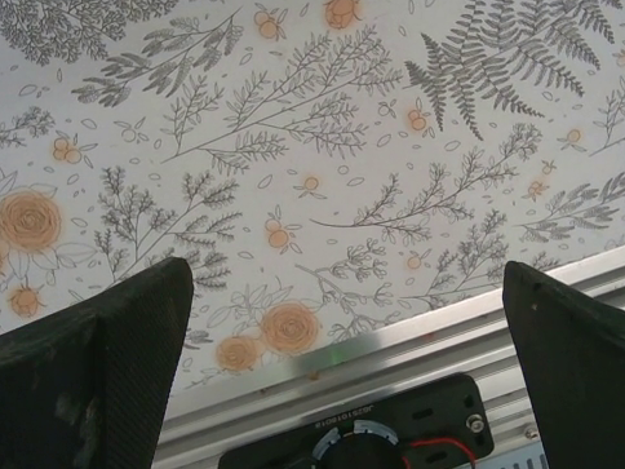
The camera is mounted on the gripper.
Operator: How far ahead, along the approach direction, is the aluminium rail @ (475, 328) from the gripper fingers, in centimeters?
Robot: around 8.9 cm
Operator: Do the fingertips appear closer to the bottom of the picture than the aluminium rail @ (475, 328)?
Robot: no
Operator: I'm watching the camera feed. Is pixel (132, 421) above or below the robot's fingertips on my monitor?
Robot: below
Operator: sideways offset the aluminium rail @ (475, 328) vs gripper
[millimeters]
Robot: 97 mm right
